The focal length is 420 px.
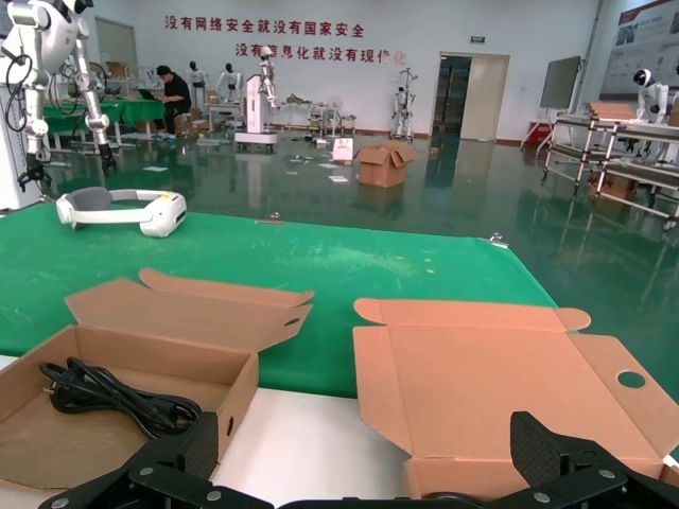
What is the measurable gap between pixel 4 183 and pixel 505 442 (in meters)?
2.781

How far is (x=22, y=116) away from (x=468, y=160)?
4982 millimetres

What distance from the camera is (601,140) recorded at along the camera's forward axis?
13.420 feet

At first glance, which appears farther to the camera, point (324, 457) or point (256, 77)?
point (256, 77)

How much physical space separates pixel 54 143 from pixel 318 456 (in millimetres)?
5724

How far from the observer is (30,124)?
6.649 ft

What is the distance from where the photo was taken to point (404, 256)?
0.878 metres

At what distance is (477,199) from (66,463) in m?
4.131

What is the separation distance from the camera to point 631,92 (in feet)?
16.413

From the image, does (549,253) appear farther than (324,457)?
Yes

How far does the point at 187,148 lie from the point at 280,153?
1247 millimetres

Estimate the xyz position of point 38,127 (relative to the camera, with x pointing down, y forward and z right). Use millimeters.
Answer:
(-642, 2048, -1510)

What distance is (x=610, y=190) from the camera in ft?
13.103

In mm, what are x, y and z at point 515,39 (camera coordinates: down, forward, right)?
(-3043, 5776, 2436)

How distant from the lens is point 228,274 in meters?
0.758

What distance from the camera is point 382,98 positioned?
20.335 feet

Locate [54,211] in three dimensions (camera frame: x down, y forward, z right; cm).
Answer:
(-10.8, 99.0, -69.1)

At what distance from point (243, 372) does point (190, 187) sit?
3839 millimetres

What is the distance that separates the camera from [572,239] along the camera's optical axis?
3318mm

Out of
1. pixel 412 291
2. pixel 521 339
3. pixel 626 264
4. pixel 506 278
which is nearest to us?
pixel 521 339

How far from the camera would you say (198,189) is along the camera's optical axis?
154.00 inches

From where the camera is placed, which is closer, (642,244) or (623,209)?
(642,244)

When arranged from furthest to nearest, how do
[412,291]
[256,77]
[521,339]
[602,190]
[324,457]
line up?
[256,77] → [602,190] → [412,291] → [521,339] → [324,457]
